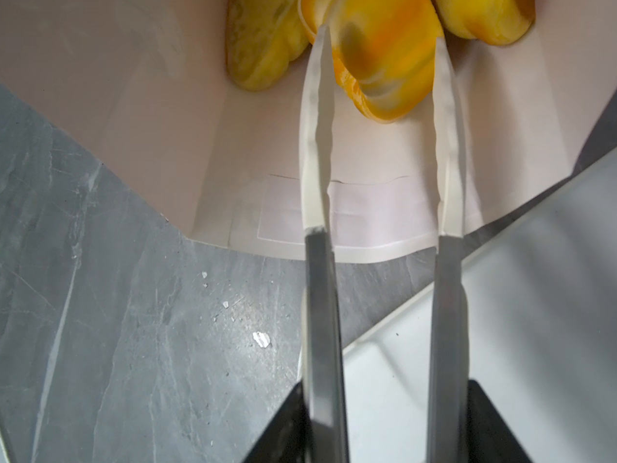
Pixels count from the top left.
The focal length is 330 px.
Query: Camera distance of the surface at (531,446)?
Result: Estimated at 170mm.
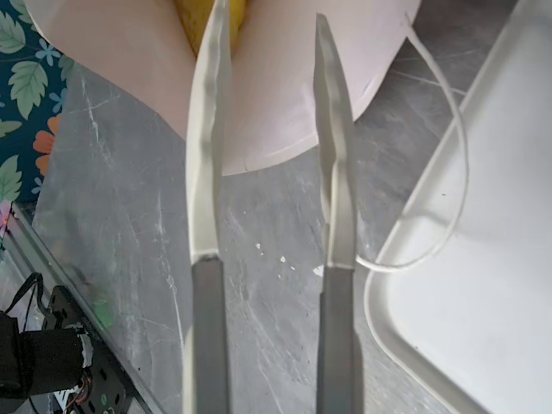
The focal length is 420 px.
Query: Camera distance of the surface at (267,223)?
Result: Estimated at 331mm.
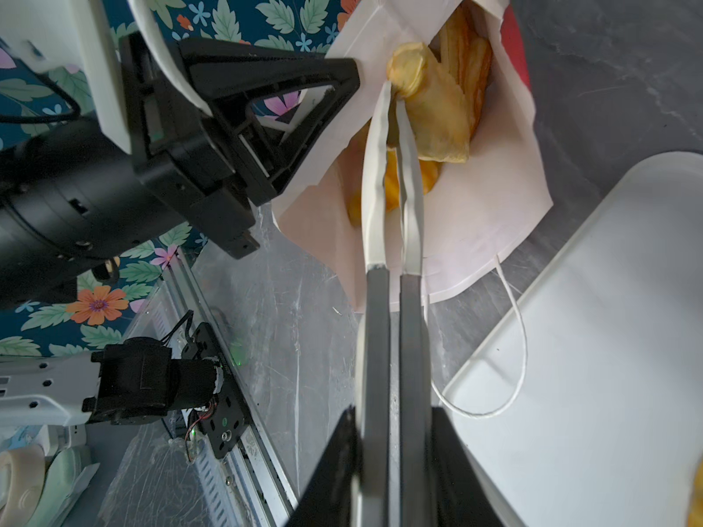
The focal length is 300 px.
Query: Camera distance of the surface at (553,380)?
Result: Estimated at 231mm.
